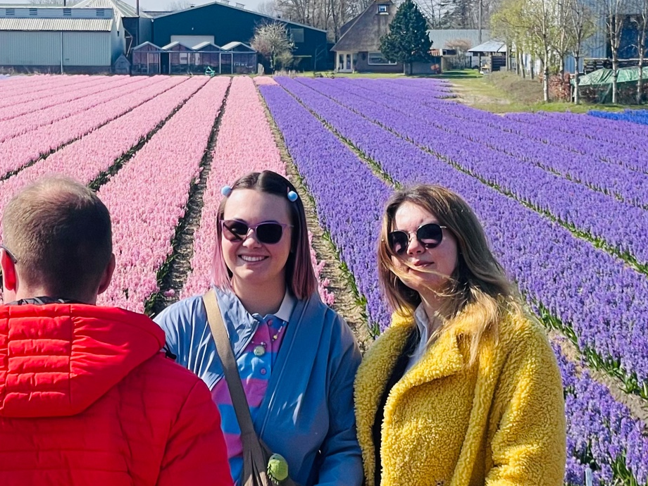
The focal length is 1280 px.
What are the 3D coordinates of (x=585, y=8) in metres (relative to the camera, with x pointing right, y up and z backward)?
(9.91, 8.91, -49.05)

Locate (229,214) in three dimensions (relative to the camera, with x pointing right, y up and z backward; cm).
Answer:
(-24, 7, -324)

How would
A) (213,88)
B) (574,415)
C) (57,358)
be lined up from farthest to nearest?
(213,88) > (574,415) > (57,358)

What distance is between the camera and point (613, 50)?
150 feet

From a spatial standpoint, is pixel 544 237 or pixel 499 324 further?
pixel 544 237

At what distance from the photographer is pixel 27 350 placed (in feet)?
7.90

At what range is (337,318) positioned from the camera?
335 centimetres

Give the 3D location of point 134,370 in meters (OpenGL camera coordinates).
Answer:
(-0.37, -0.25, -2.51)

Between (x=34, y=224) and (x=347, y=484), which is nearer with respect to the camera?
(x=34, y=224)

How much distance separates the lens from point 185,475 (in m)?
2.52

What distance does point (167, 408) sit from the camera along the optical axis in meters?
2.50

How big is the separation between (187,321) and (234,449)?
0.37 m

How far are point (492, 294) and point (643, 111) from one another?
37.8m

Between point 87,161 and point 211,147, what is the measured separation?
187 inches

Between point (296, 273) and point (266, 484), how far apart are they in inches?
22.0

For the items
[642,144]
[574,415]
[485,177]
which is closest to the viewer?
[574,415]

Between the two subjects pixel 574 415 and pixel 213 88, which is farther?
pixel 213 88

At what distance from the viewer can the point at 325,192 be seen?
16.4 m

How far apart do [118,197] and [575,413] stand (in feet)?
33.7

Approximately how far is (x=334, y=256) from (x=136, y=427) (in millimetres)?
10149

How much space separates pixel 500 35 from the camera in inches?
2396

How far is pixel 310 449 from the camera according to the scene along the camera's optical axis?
3.11m

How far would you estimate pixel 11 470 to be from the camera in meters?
2.44
